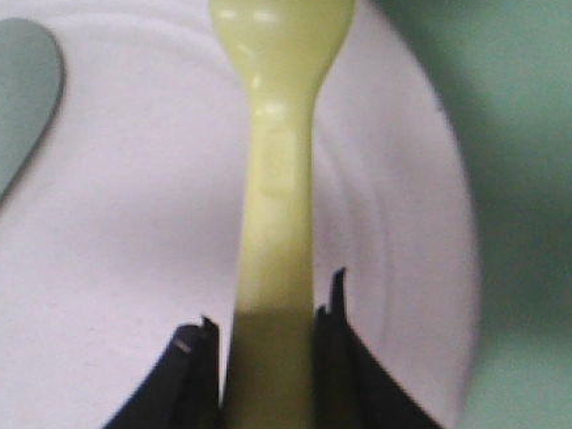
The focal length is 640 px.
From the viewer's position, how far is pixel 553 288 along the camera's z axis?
0.197 meters

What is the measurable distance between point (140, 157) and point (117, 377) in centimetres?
7.0

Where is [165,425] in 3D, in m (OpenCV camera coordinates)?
(-0.015, 0.026, 0.080)

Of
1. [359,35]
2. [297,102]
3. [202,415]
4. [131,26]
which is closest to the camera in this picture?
[202,415]

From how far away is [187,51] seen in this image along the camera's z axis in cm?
19.2

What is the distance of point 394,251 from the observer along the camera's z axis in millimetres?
191

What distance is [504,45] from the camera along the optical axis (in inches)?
7.49

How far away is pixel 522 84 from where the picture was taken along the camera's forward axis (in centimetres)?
19.1

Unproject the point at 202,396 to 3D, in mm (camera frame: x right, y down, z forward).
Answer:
(-12, 26, 91)

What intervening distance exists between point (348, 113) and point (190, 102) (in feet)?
0.159

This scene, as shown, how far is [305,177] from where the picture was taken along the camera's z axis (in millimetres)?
114

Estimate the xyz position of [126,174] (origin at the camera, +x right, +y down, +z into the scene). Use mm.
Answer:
(-50, -12, 197)

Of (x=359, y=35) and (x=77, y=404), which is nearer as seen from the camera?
(x=359, y=35)

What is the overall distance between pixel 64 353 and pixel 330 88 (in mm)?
117

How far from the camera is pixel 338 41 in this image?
0.367 ft

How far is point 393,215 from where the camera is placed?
0.187m

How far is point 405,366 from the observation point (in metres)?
0.190

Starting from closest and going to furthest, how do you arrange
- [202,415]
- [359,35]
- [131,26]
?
[202,415] → [359,35] → [131,26]

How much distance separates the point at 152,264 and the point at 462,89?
107mm

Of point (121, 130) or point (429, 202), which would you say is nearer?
point (429, 202)

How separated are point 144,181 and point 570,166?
0.414ft

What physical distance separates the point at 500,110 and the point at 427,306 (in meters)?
0.061

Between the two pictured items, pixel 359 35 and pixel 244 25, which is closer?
pixel 244 25
